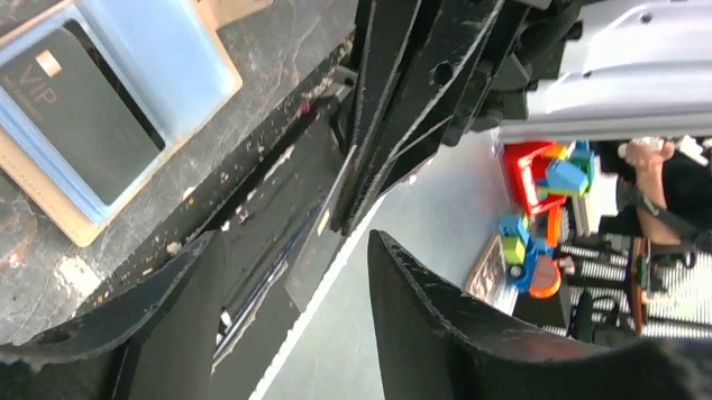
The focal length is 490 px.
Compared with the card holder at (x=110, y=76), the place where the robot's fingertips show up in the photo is lower.
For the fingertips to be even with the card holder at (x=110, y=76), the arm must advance 13 centimetres.
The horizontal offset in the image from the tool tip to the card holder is 10 centimetres to the left.
